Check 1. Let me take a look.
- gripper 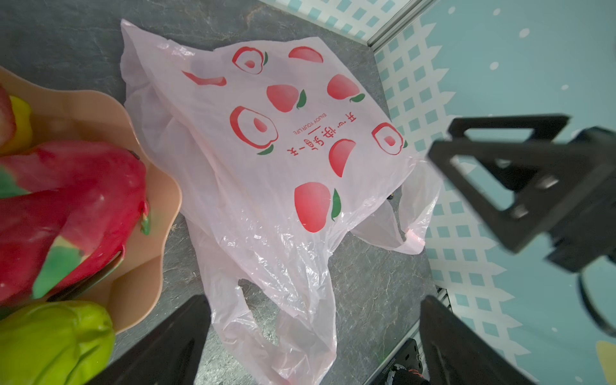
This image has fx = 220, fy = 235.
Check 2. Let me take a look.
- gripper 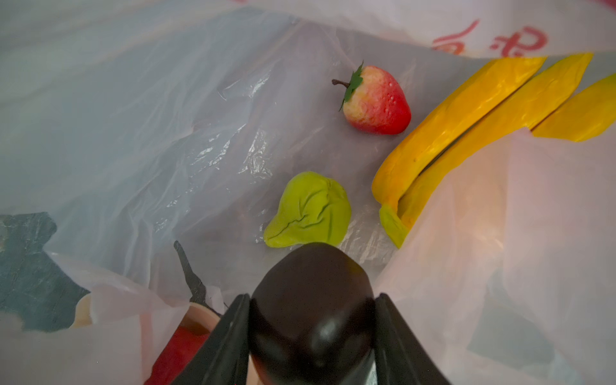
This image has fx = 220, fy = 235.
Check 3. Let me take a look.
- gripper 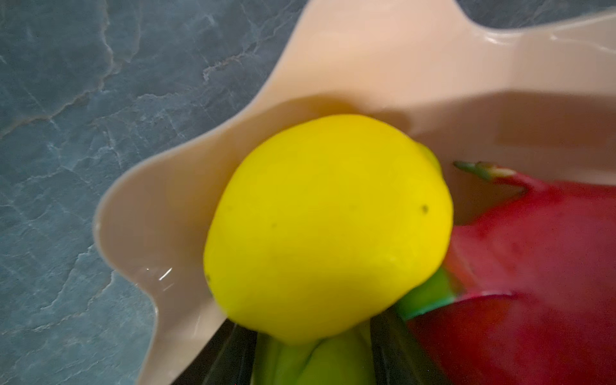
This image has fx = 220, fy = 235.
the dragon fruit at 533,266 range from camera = 69 millimetres.
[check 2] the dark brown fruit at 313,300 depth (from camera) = 82 millimetres.
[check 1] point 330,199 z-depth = 262 millimetres.
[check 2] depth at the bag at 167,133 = 261 millimetres.
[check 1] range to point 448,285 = 625 millimetres.
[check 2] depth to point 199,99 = 266 millimetres.
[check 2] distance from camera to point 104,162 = 260 millimetres.
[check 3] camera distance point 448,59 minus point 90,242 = -65 millimetres.
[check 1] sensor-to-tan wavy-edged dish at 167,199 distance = 215 millimetres.
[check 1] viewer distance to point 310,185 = 257 millimetres.
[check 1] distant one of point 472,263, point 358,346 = Point 472,263.
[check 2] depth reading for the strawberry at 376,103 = 211 millimetres.
